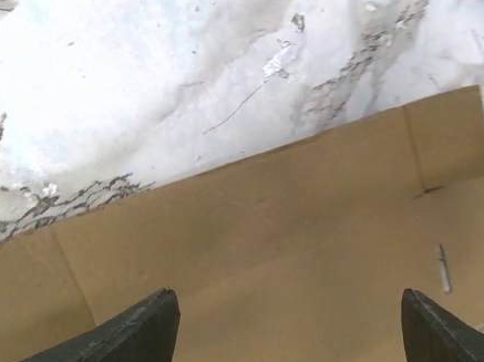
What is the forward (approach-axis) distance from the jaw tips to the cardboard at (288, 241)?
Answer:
6.7 cm
